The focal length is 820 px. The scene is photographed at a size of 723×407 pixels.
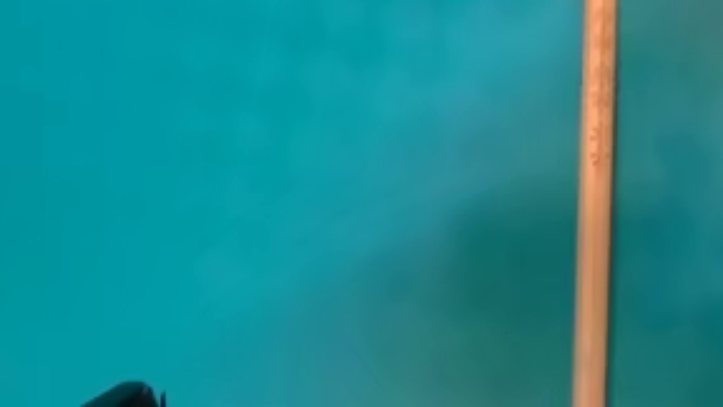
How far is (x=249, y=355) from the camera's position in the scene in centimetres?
21.9

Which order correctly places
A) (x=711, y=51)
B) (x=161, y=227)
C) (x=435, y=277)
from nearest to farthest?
(x=711, y=51) < (x=435, y=277) < (x=161, y=227)

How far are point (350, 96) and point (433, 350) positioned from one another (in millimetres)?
65

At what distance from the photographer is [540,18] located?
7.19 inches

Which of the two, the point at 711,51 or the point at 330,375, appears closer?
the point at 711,51

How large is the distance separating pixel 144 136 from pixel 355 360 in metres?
0.08

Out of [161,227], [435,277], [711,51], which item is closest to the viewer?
[711,51]

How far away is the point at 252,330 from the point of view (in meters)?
0.22

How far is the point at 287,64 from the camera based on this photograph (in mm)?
207

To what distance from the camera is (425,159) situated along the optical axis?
19.6cm

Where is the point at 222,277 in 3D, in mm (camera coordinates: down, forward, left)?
(19, 220, 34)

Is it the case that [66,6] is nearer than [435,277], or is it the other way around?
[435,277]

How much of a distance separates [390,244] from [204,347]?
0.06 metres

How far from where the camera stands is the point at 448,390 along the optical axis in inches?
7.87

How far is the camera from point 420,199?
198 millimetres

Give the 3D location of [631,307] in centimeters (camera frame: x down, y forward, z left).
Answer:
(2.4, 18.2, -6.2)

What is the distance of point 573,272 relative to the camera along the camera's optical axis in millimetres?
186

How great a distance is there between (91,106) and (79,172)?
0.02 meters

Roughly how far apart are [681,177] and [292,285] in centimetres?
9.9

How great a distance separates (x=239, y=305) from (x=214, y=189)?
3.0 centimetres

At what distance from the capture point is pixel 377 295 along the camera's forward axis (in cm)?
20.4

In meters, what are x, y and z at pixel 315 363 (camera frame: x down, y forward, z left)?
(0.039, 0.212, 0.010)

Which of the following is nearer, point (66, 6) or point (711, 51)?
point (711, 51)
